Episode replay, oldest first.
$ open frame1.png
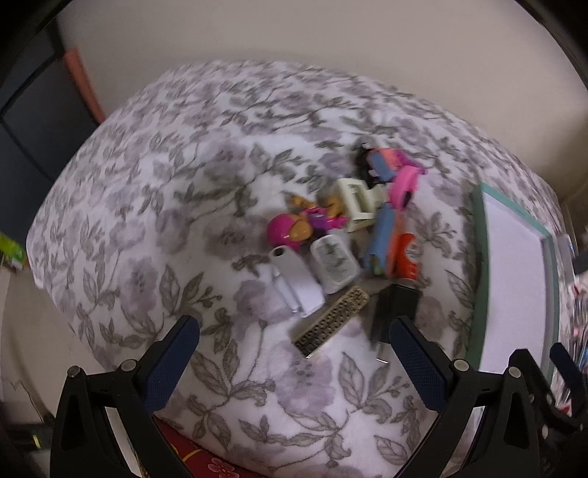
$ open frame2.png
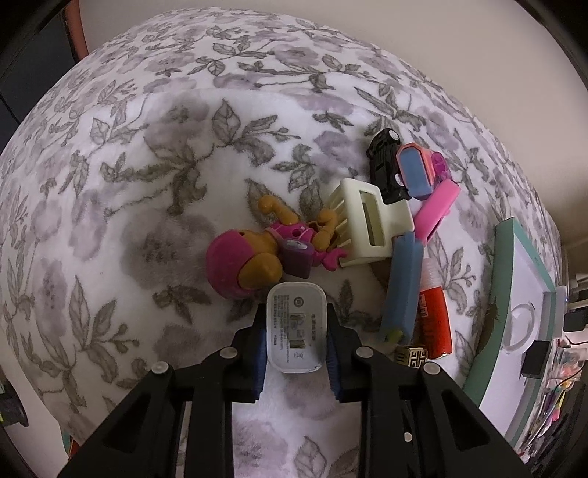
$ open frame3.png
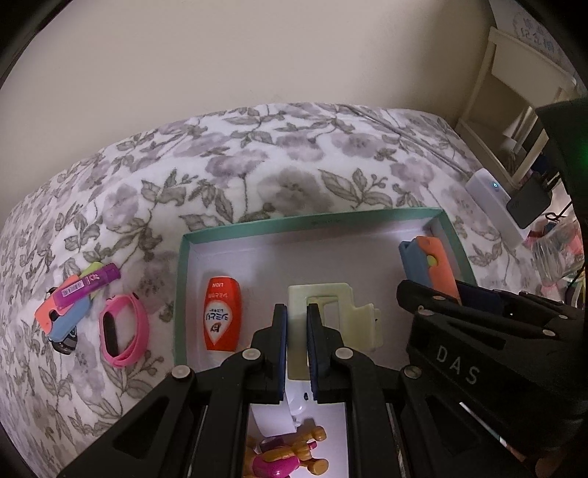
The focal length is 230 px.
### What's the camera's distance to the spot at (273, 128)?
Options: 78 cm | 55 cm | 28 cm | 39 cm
28 cm

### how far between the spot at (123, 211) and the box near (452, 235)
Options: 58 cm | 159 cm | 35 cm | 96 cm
35 cm

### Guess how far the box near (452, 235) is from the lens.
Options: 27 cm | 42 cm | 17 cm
17 cm

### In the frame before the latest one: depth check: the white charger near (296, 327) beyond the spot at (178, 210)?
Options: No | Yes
No

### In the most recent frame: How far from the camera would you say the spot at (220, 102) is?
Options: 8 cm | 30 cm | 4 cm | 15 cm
30 cm

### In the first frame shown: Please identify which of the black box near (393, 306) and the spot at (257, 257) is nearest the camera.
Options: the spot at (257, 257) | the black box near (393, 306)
the black box near (393, 306)

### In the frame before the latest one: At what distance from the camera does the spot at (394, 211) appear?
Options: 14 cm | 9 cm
14 cm

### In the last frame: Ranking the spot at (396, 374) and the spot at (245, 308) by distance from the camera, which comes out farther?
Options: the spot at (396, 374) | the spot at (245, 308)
the spot at (245, 308)

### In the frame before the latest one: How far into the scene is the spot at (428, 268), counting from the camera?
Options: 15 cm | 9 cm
15 cm

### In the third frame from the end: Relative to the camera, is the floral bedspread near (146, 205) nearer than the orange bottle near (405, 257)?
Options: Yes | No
No

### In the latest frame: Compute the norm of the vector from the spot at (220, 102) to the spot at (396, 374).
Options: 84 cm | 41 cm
41 cm

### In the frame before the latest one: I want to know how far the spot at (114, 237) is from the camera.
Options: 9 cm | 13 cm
13 cm

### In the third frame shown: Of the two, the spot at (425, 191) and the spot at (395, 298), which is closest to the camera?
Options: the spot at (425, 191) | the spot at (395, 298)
the spot at (395, 298)

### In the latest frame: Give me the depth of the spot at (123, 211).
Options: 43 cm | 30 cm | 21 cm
21 cm

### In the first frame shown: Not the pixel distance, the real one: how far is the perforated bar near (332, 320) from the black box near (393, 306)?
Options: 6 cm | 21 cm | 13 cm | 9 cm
6 cm

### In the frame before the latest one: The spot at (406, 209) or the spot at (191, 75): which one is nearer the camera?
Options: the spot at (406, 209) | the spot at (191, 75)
the spot at (406, 209)

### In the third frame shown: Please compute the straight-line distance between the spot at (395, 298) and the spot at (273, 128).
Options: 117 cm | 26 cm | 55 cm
26 cm

